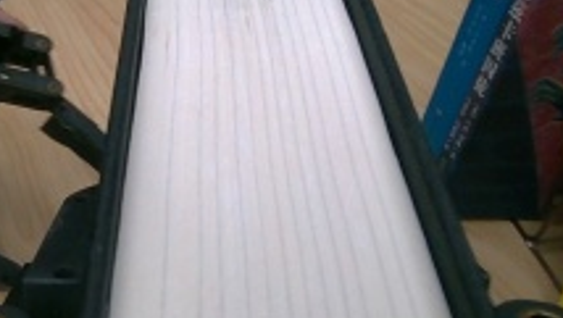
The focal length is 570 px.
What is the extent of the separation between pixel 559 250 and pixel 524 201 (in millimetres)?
33

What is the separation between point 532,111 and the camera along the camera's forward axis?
0.303 meters

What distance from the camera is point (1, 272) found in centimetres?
21.5

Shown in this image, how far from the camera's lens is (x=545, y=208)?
0.355m

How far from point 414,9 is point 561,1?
27.5cm

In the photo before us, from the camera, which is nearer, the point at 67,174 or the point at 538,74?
the point at 538,74

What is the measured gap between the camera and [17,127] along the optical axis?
1.171 feet

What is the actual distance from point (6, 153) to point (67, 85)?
0.076 m

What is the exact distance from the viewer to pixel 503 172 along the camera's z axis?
330 millimetres

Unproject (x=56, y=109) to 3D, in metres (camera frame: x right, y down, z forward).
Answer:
(-0.106, -0.024, 0.257)

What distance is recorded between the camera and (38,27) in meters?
0.439

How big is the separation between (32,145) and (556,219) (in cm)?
31.9

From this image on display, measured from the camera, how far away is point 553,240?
13.79 inches

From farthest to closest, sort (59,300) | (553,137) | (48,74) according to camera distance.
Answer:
(553,137), (48,74), (59,300)

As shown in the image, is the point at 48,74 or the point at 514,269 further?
the point at 514,269

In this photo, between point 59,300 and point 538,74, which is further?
point 538,74

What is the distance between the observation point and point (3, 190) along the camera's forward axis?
317 mm

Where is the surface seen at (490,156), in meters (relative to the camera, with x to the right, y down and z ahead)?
(0.106, -0.001, 0.320)

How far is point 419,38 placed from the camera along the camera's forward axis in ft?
1.628

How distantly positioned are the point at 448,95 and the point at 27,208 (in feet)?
0.797

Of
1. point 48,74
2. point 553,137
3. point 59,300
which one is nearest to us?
point 59,300

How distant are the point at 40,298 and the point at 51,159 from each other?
296mm

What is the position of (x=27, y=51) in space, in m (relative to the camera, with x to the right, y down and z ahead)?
(-0.117, -0.050, 0.250)
